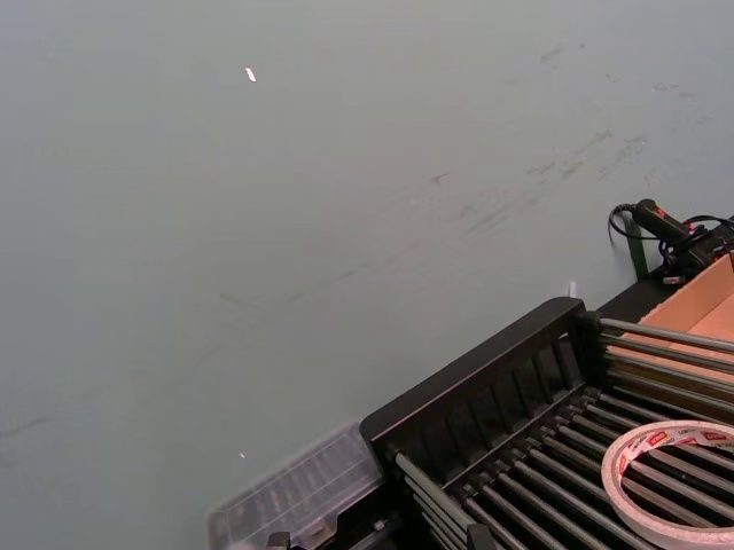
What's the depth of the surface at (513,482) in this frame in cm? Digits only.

38.9

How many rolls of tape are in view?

Just one roll.

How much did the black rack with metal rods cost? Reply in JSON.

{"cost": null, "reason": "The photo doesn't show what the rack cost, so I can't tell."}

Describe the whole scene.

A plain grey surface with dark scuff marks fills most of the photo. Along the bottom and right are a clear plastic compartment case, a black rack with metal rods and a roll of tape on it, and an open orange-brown box. Near the right edge, there is also a black device with a cable.

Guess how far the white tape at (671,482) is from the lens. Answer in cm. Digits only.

31.6

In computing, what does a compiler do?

It translates source code written by a programmer into another form, usually machine code, that a computer can run.

